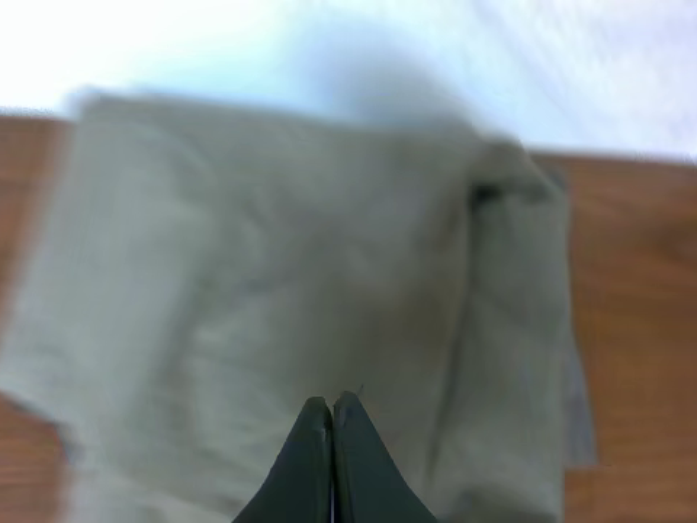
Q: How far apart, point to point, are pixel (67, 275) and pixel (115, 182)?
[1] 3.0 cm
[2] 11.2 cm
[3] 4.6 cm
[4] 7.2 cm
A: [4] 7.2 cm
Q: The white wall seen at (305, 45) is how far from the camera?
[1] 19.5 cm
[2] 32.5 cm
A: [2] 32.5 cm
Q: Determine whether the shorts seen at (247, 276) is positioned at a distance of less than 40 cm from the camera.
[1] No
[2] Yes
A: [2] Yes
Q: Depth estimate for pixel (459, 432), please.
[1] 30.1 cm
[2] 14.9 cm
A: [1] 30.1 cm
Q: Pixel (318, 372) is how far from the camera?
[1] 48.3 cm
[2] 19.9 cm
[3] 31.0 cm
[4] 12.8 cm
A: [3] 31.0 cm
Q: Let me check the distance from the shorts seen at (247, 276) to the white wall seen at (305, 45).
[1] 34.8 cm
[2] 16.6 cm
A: [2] 16.6 cm
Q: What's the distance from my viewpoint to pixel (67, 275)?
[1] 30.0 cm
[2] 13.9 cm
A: [1] 30.0 cm
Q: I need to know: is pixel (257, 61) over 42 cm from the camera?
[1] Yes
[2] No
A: [2] No
